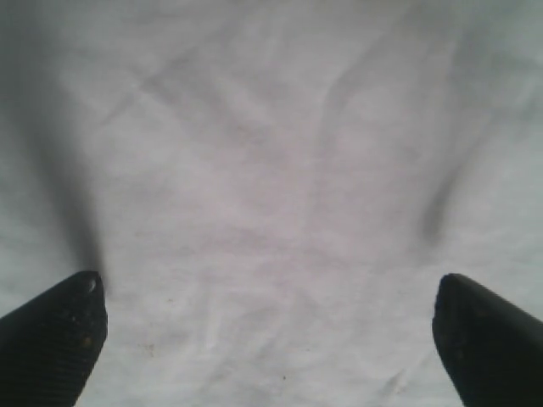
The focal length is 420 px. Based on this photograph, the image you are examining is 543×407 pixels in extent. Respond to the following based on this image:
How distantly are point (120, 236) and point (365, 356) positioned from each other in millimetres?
91

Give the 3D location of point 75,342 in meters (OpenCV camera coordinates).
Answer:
(-0.047, 0.038, 0.103)

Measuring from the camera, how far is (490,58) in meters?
0.116

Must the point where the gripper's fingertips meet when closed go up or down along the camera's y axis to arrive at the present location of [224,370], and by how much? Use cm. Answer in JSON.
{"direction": "down", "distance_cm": 3.1}

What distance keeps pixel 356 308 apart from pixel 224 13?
9.9 cm

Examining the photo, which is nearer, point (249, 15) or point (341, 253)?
point (249, 15)

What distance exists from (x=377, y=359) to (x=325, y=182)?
0.225 feet

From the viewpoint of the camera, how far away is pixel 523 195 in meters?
0.130

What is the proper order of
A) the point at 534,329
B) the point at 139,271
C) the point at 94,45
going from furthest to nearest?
1. the point at 139,271
2. the point at 94,45
3. the point at 534,329

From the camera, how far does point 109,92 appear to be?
0.111 m

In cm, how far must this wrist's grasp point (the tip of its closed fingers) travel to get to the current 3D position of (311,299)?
2.2

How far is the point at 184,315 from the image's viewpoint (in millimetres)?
135

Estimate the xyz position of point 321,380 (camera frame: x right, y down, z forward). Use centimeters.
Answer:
(1.8, 6.8, 14.8)

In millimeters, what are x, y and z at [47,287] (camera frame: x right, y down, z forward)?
(-68, 30, 128)

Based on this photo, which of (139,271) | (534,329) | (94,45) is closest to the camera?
(534,329)

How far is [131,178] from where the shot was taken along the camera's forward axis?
0.119m

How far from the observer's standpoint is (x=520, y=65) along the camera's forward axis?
4.62 inches

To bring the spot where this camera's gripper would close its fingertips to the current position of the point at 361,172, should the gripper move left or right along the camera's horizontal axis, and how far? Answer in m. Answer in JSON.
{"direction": "right", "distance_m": 0.027}

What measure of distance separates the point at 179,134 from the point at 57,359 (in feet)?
0.203

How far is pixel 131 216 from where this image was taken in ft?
0.404

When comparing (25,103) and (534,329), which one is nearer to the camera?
(534,329)

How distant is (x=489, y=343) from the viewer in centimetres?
9.5

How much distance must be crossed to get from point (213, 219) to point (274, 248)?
0.021 meters

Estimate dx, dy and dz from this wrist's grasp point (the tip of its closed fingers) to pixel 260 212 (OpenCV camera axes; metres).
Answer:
(-0.002, -0.024, 0.005)

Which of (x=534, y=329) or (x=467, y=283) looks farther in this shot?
(x=467, y=283)

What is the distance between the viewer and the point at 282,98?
115 mm

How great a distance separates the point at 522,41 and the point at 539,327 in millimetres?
75
